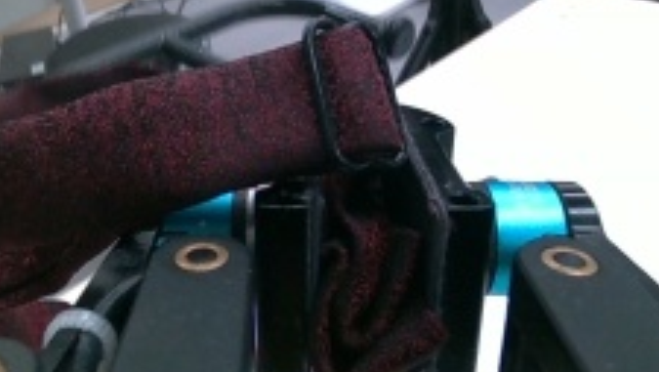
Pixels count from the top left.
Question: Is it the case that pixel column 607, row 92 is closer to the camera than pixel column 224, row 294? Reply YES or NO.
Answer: NO

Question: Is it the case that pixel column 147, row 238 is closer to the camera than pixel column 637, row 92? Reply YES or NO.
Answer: YES

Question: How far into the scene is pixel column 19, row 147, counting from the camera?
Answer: 8.3 cm

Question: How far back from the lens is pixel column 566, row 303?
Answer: 6.8 cm

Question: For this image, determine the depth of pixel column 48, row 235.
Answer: 8.5 cm

